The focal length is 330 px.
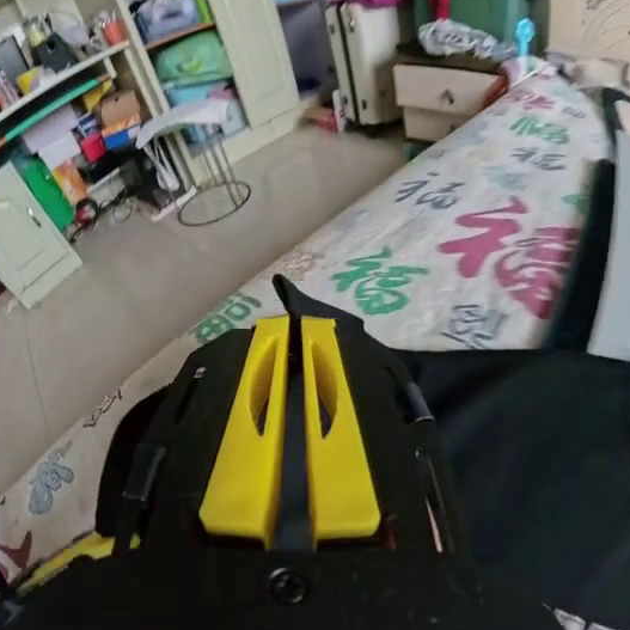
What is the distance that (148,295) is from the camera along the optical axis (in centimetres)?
180.5

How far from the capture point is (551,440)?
10.20 inches

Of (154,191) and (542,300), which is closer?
(542,300)

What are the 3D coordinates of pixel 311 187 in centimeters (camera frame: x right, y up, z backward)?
(-1.7, 87.3, -221.1)

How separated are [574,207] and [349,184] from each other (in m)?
1.782

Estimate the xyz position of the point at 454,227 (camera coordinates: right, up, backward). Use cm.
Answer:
(24.1, 15.0, -54.3)

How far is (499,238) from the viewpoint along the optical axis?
50.4cm

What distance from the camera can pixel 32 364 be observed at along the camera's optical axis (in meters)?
1.630

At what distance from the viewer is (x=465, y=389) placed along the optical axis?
0.321m

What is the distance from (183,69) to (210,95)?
31.4cm

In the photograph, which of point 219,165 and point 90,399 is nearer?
point 90,399

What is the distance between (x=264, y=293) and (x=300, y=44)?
10.821ft

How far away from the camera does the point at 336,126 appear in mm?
2715

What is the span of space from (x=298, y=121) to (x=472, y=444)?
3.331 metres

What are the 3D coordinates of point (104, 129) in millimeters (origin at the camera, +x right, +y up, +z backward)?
(-1465, 1344, -1899)

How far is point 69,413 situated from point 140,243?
4.273 feet

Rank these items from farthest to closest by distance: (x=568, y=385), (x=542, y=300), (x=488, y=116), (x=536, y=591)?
(x=488, y=116) → (x=542, y=300) → (x=568, y=385) → (x=536, y=591)

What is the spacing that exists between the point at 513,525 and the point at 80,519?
468 mm

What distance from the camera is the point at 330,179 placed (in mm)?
2242

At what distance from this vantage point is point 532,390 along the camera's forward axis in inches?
11.68

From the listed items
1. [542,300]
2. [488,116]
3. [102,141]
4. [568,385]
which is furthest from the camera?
[102,141]

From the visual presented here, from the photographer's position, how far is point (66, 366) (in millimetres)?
1572
